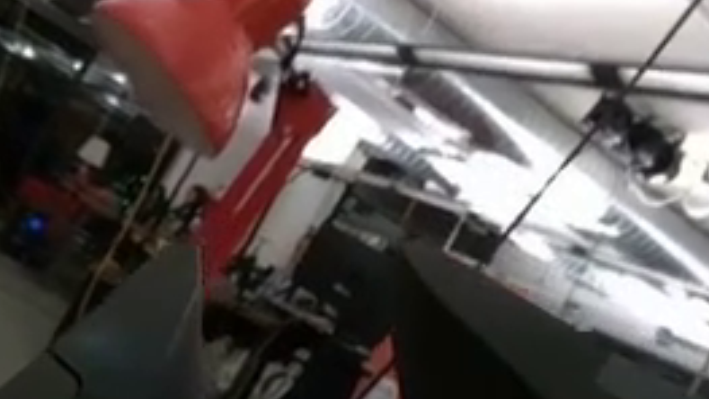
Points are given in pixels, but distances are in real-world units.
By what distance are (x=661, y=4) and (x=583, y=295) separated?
80.34 inches

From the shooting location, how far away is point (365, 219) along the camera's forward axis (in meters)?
4.927

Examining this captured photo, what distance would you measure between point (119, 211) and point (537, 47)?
2.591 m

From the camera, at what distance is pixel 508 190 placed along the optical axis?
5.541 meters

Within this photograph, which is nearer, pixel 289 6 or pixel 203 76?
pixel 203 76

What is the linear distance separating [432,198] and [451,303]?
5336 mm

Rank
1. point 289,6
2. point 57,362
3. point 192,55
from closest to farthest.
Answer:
point 57,362 < point 192,55 < point 289,6

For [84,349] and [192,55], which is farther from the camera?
[192,55]

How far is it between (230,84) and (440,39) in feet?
15.426

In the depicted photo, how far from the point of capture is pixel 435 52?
4.504m

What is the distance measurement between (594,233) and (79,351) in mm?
5547

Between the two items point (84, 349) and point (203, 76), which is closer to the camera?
point (84, 349)

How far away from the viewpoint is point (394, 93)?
5352 mm

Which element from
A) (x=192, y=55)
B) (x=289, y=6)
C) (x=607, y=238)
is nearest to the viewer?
(x=192, y=55)

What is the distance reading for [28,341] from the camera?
433.8 centimetres

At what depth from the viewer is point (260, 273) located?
15.878 ft

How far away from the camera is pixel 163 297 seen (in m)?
0.086

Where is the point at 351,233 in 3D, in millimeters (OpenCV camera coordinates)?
(-34, 171, 4604)

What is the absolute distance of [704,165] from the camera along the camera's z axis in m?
4.880

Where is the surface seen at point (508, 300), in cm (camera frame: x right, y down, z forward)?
(1.5, 1.0, 9.0)

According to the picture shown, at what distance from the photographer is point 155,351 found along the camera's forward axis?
0.075 meters

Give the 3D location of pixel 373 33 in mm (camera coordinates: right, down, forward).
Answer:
(90, -939, 4937)

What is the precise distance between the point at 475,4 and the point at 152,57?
4.416 m
